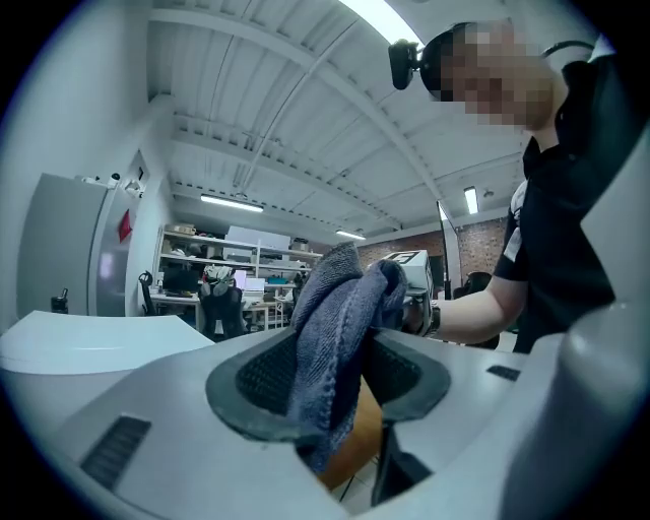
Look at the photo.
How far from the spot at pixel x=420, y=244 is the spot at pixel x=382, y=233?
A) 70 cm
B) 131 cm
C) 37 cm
B) 131 cm
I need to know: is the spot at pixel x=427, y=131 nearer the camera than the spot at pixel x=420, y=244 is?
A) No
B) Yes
B) Yes
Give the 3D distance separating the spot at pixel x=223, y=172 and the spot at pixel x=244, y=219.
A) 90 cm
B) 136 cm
B) 136 cm
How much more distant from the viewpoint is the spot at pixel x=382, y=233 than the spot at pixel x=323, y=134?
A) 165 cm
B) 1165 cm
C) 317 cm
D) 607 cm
C) 317 cm
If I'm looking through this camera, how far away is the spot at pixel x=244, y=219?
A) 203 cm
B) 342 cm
B) 342 cm
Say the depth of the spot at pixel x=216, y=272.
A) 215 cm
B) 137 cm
B) 137 cm
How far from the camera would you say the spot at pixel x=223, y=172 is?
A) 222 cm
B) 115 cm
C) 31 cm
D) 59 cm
A) 222 cm
